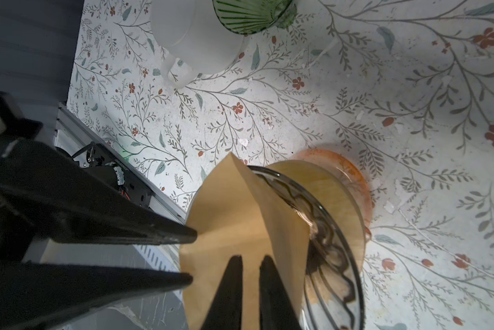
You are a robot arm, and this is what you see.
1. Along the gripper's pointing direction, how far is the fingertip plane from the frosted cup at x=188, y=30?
21 cm
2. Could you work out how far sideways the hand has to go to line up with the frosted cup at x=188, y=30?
left: 6 cm
